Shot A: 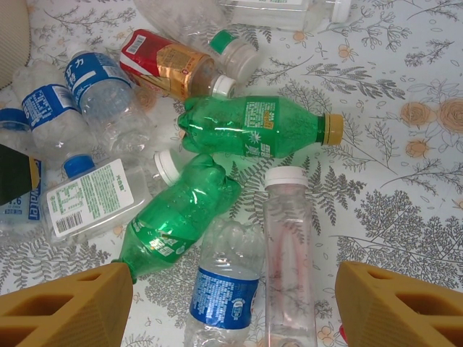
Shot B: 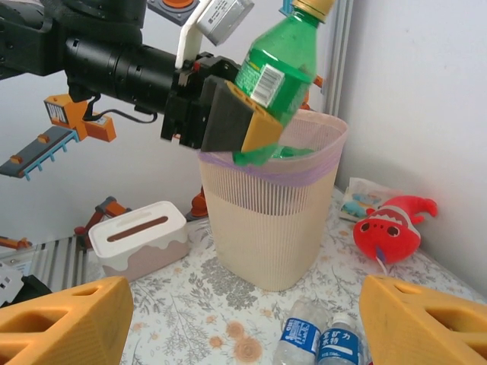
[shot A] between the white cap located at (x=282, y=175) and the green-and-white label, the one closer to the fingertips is the white cap.
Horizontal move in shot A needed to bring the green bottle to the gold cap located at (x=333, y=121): right.
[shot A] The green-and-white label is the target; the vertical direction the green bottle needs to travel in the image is down.
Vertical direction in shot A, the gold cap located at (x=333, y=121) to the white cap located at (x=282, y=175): down.
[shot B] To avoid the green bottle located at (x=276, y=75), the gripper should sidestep left.
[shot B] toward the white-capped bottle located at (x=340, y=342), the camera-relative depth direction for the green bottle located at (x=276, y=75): farther
